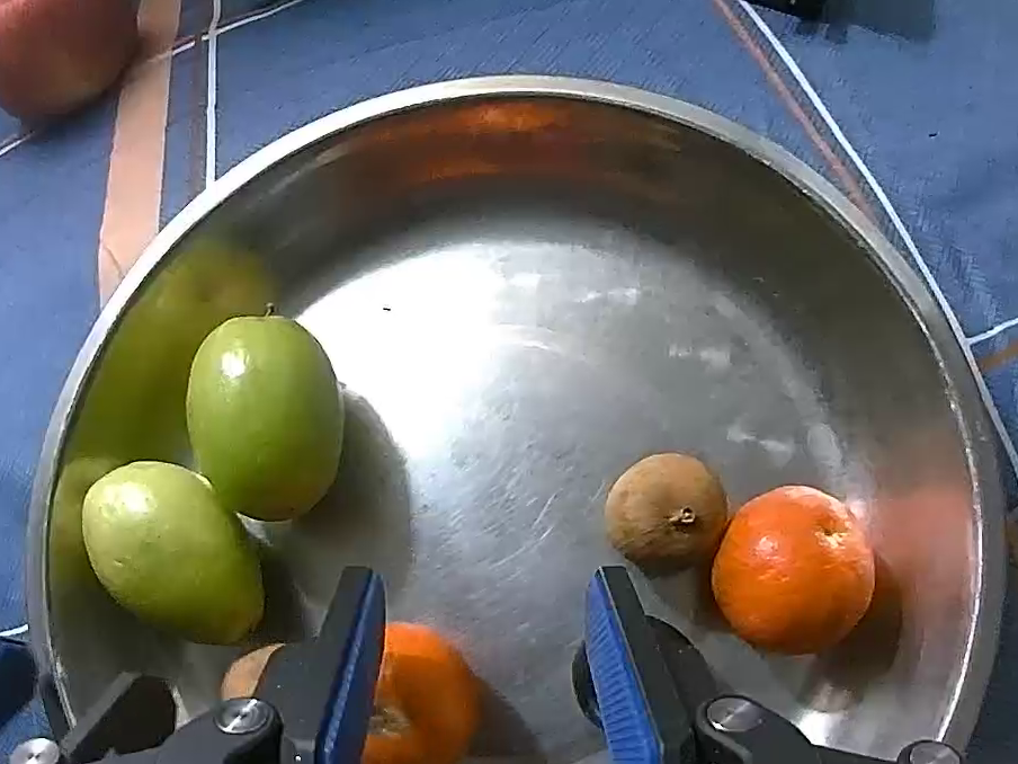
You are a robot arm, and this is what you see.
Hit the brown kiwi sideways toward the nearest side edge of the frame. Which way is that, right or left?
(A) right
(B) left
A
Which side border of the image, left or right, has more space between it and the brown kiwi?
(A) right
(B) left
B
